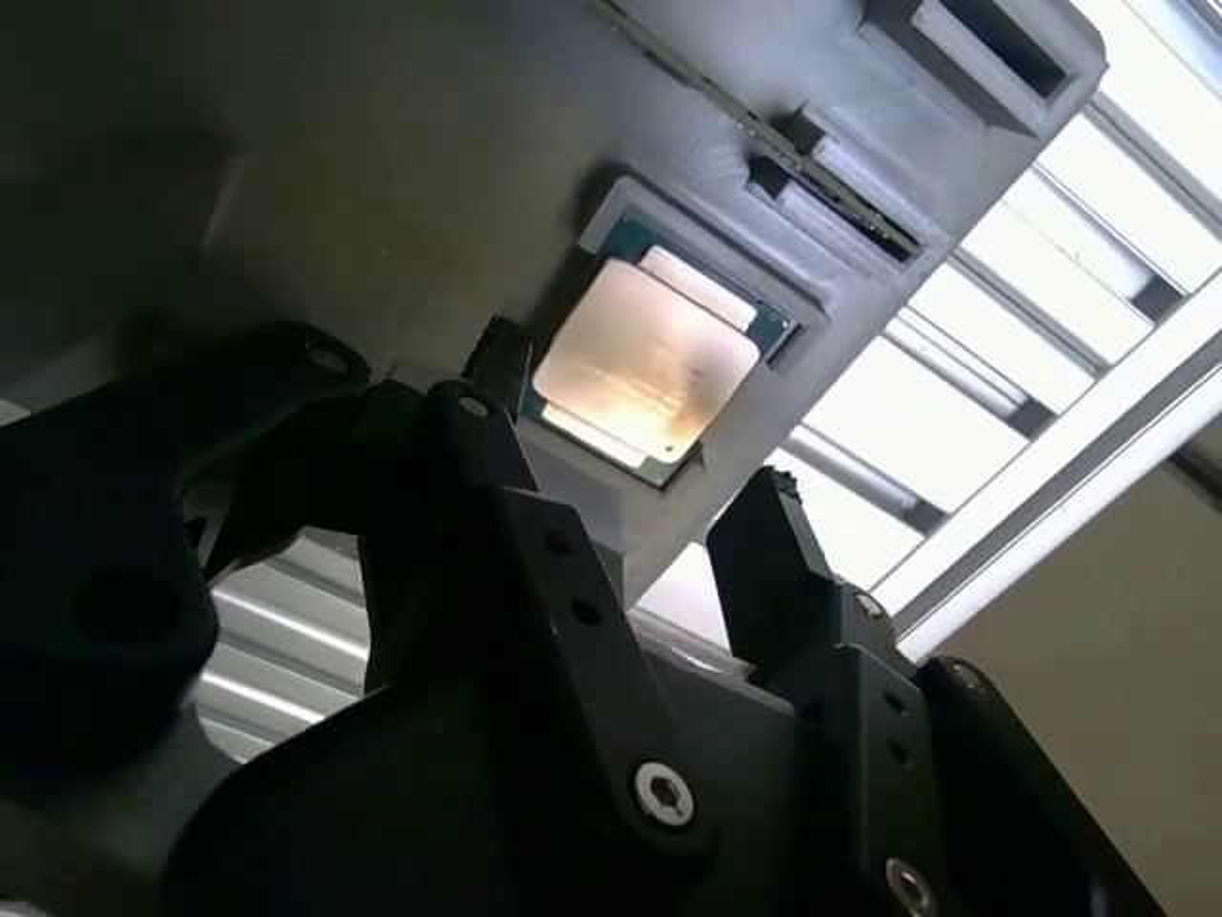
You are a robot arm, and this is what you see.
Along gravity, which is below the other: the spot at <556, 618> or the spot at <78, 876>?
the spot at <556, 618>
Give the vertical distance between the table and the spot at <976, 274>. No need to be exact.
approximately 0.00 meters
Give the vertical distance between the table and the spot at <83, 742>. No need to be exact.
approximately 0.14 meters
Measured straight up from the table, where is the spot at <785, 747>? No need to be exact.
approximately 0.12 meters
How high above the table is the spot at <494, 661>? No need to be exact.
approximately 0.12 meters
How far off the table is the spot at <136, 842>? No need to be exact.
approximately 0.14 meters
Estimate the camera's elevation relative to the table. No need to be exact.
approximately 0.17 meters
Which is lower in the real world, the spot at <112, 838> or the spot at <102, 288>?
the spot at <102, 288>
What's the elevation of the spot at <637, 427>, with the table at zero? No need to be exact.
approximately 0.02 meters
